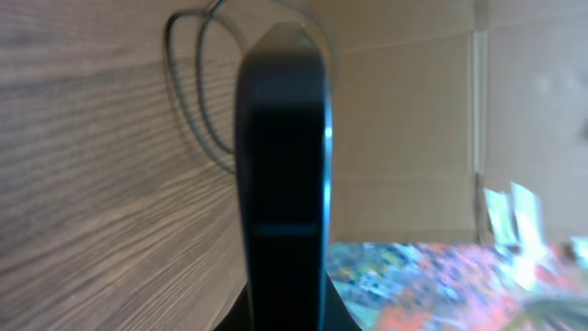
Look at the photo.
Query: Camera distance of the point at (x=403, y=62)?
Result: Maybe 82.2 cm.
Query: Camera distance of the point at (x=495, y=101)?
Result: Maybe 78.5 cm.
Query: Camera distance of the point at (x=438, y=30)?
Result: Maybe 78.2 cm.
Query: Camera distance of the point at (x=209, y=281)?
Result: Maybe 33.1 cm.
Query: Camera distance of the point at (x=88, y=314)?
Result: Maybe 19.9 cm.
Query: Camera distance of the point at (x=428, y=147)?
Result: Maybe 86.1 cm.
